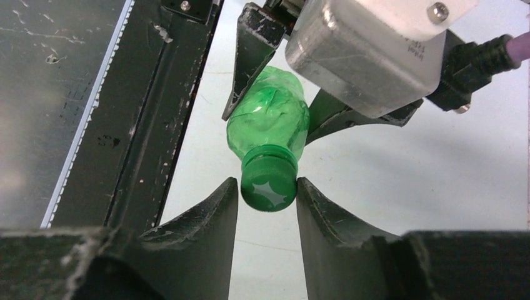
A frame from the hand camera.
1. How far sideways must you move the gripper to be aligned with the green plastic bottle at 267,127? Measure in metres.
0.001 m right
2. How much space is there between your fingertips and the green cap at 269,167?
A) 0.014 m B) 0.045 m C) 0.025 m
A
3. What depth would a depth sensor at the camera report for the green plastic bottle at 267,127?
A) 0.042 m B) 0.086 m C) 0.174 m D) 0.021 m
C
